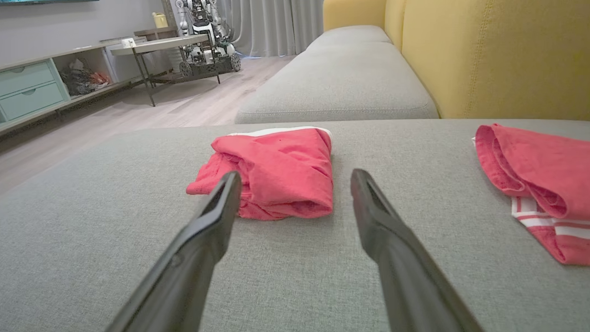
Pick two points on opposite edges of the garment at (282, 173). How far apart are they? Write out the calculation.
True size ≈ 16.0 cm
Opposite edges: (196, 178), (332, 171)
Size in pixels = √((332 - 196)² + (178 - 171)²) = 136 px
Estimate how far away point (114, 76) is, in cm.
246.6
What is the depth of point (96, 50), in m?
2.357
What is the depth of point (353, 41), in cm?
162.7
